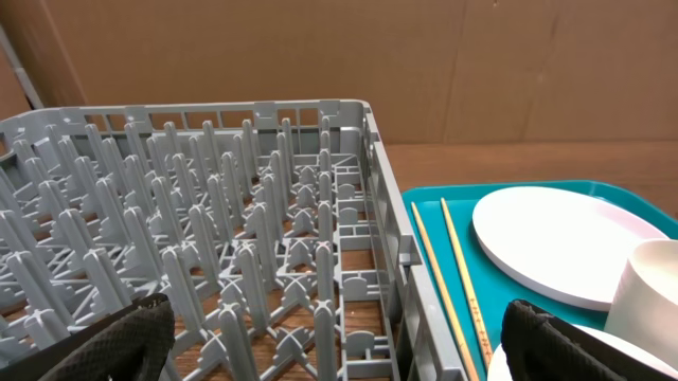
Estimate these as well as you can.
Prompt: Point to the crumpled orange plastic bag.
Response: This image doesn't seem to have a crumpled orange plastic bag in it.

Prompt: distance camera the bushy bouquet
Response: I can't tell, because I don't see any bushy bouquet.

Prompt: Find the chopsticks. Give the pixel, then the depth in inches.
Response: (464, 277), 12.6 inches

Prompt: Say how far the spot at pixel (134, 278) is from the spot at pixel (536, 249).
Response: approx. 15.5 inches

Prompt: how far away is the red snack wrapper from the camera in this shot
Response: I don't see a red snack wrapper.

